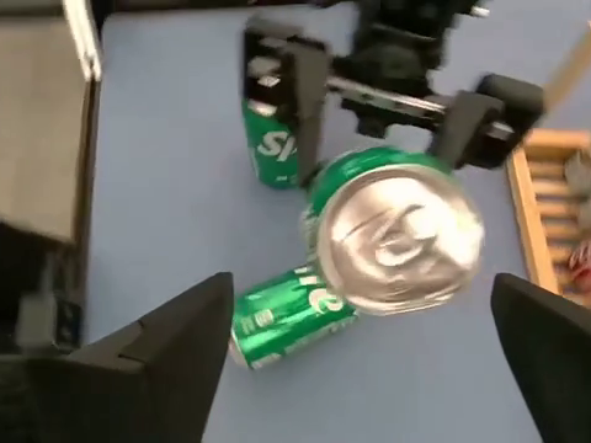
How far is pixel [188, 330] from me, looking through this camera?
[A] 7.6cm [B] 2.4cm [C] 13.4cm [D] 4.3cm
A
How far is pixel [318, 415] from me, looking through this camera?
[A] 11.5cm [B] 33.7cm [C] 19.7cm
B
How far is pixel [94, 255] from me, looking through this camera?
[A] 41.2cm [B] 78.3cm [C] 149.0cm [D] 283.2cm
A
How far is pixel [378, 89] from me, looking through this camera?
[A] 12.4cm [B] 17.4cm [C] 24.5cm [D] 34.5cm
C
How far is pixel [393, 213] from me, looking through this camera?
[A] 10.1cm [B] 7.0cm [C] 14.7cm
C
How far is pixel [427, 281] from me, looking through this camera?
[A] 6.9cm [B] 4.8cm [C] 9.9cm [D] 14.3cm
D
